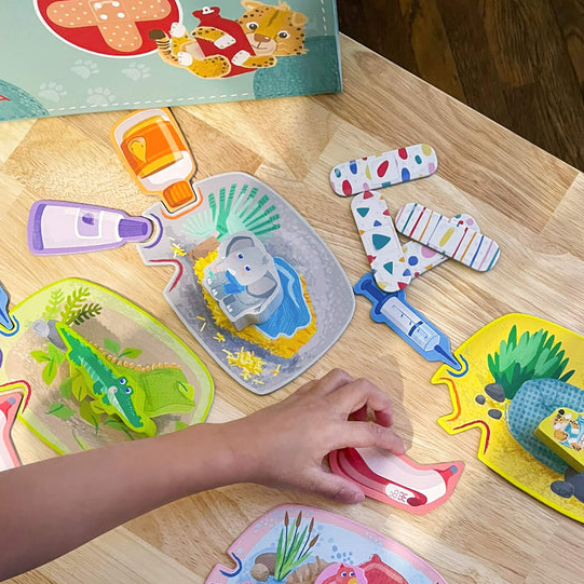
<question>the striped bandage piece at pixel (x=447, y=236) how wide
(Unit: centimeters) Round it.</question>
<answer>My estimate is 2 centimeters.</answer>
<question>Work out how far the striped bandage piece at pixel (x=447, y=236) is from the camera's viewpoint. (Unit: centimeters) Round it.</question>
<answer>The camera is 71 centimeters from the striped bandage piece at pixel (x=447, y=236).</answer>
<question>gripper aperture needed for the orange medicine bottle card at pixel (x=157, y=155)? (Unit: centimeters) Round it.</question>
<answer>I'd put it at 4 centimeters.</answer>
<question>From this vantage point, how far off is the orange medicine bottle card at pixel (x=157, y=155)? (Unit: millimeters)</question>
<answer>723 millimeters, roughly.</answer>
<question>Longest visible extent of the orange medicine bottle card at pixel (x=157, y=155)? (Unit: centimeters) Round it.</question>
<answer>7 centimeters end to end.</answer>
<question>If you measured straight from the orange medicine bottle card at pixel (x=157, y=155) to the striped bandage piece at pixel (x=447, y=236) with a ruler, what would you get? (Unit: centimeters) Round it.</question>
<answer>About 19 centimeters, straight-line.</answer>
